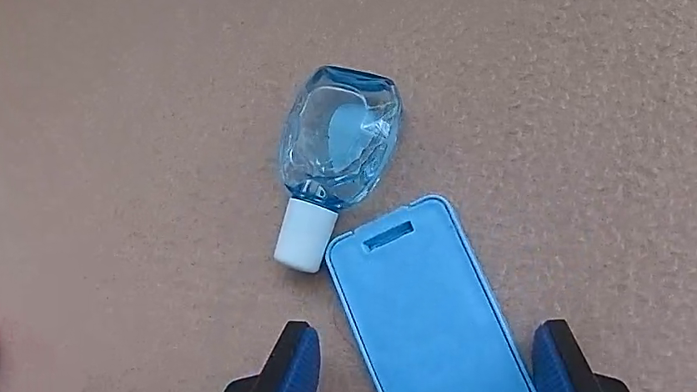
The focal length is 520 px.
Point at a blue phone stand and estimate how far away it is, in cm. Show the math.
Location: (438, 357)
Edges: (374, 386), (508, 327)
Apparent size = √((508 − 374)² + (386 − 327)²) = 146 px
Real size ≈ 3.6 cm
Depth = focal length × real size / apparent size = 520 × 3.6 / 146 = 12.8 cm
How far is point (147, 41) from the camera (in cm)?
17.4
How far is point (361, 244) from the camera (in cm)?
13.1
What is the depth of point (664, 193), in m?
0.127
